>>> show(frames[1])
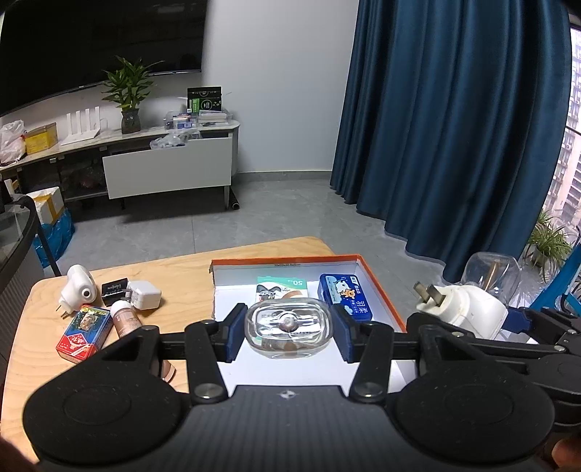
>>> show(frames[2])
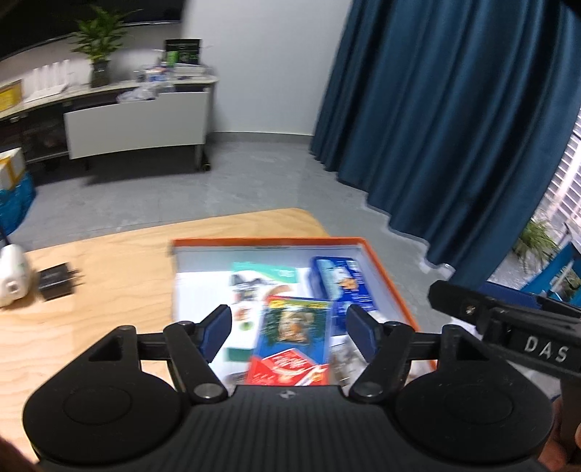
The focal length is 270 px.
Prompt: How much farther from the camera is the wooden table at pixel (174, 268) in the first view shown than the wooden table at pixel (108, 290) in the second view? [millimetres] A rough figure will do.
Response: 174 mm.

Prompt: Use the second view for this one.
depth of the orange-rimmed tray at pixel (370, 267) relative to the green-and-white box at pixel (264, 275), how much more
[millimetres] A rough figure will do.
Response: 42 mm.

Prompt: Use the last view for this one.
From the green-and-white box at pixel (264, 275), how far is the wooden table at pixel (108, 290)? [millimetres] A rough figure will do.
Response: 185 mm.

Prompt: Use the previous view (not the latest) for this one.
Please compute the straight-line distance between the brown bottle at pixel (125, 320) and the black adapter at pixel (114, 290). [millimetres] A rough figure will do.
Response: 76 mm.

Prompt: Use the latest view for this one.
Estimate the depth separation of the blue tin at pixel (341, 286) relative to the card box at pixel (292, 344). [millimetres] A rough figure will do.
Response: 88 mm.

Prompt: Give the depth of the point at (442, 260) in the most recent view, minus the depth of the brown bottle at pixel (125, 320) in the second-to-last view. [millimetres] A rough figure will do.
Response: 758 mm.

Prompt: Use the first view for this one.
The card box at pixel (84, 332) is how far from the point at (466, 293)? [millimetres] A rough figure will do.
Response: 416 mm.

